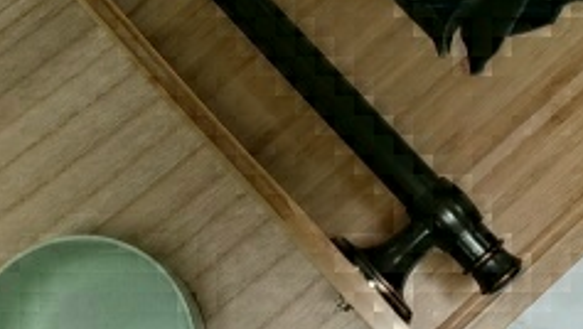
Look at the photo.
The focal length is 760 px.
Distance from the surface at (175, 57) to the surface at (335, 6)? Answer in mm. Approximately 99 millimeters.
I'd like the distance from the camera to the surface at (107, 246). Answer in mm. Approximately 405 millimeters.
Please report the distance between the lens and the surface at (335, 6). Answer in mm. Approximately 453 millimeters.
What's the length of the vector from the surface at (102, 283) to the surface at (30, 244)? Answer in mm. Approximately 48 millimeters.
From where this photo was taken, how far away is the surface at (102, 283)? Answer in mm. Approximately 417 millimeters.
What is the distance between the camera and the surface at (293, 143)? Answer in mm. Approximately 437 millimeters.
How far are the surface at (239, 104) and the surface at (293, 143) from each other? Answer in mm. Approximately 39 millimeters.
